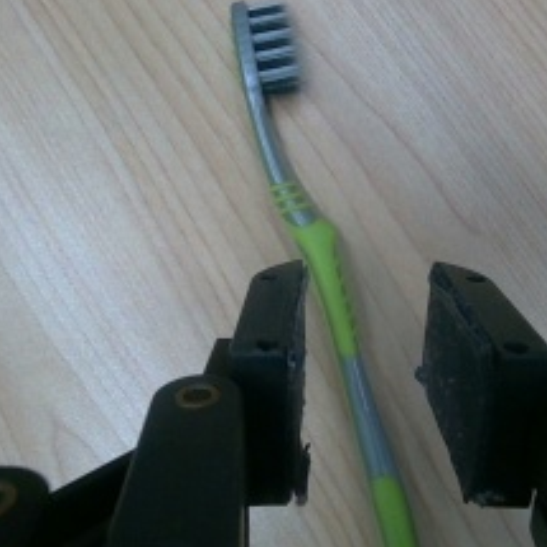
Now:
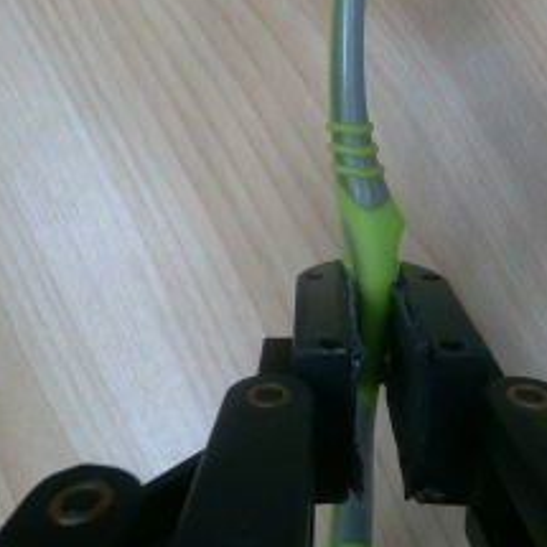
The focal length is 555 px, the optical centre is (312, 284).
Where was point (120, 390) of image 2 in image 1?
[94, 280]
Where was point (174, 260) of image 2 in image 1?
[139, 152]
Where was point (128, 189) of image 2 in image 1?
[90, 88]
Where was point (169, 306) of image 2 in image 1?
[137, 195]
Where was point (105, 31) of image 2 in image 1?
out of view
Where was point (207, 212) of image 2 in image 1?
[168, 104]
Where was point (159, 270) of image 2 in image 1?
[125, 162]
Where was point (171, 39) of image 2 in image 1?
out of view
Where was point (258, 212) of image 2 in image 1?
[218, 100]
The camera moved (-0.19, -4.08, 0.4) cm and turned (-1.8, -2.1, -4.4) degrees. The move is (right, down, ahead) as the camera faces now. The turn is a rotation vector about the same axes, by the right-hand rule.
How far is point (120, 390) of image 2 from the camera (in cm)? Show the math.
Match in image 1: (94, 280)
Lens distortion: small
With the camera's turn undone = (94, 280) rotated by (1.8, 2.1, 4.4) degrees = (118, 247)
Parallax in y = 247 - 390 = -143 px
Pixels from centre = 247 - 284 = -37 px
Depth = (focal length * move down - pixels from centre * move ahead) / parallax = (555 * (-4.08) - (-37) * 0.4) / (-143) = (-2264.4 - (-14.8)) / (-143) = -2249.6 / (-143) = 15.7 cm
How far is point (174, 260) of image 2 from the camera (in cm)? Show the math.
Match in image 1: (139, 152)
Lens distortion: small
With the camera's turn undone = (139, 152) rotated by (1.8, 2.1, 4.4) degrees = (171, 123)
Parallax in y = 123 - 260 = -137 px
Pixels from centre = 123 - 284 = -161 px
Depth = (focal length * move down - pixels from centre * move ahead) / parallax = (555 * (-4.08) - (-161) * 0.4) / (-137) = (-2264.4 - (-64.4)) / (-137) = -2200 / (-137) = 16.1 cm
